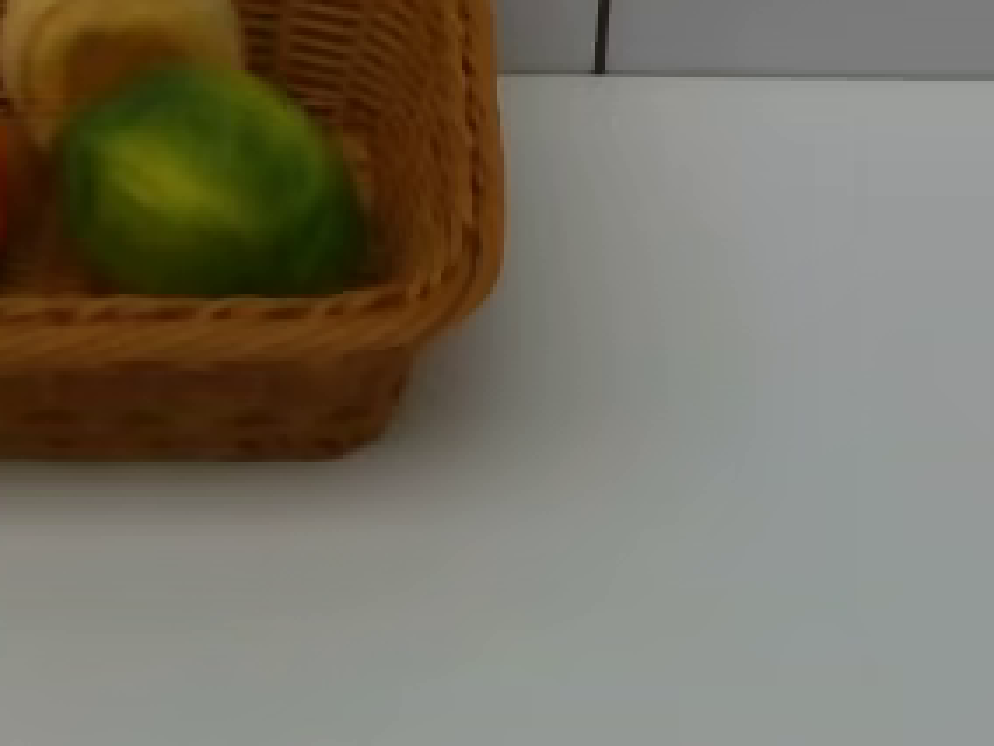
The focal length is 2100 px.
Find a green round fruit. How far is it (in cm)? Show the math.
Location: (201, 190)
Edge pixels: (61, 180), (351, 180)
Apparent size = 351 − 61 = 290 px
Physical size ≈ 7.2 cm
Depth = focal length × physical size ÷ apparent size = 2100 × 7.2 ÷ 290 = 52.1 cm
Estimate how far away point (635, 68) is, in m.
0.66
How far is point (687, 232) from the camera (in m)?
0.61
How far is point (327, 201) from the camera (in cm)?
52.6
